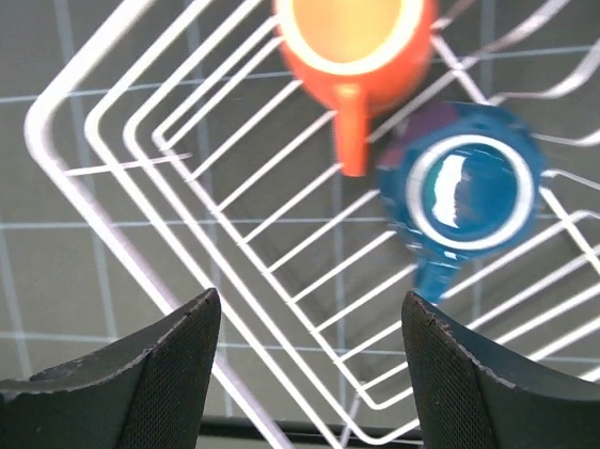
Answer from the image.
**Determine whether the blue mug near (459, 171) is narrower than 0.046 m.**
no

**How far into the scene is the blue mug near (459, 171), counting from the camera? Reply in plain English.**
It's 0.169 m away.

